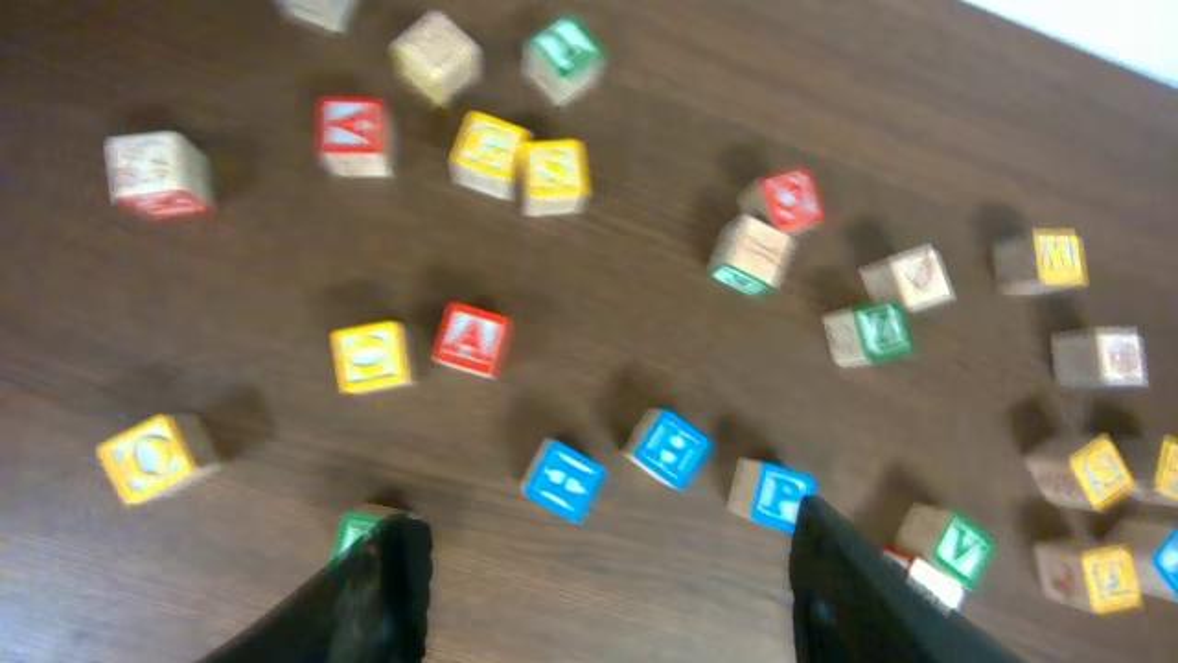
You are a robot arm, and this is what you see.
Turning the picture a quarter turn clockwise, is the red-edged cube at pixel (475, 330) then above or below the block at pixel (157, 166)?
Below
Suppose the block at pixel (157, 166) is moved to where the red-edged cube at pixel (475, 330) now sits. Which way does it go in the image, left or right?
Right
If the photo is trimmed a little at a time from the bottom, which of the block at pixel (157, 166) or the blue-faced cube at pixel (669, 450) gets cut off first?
The blue-faced cube
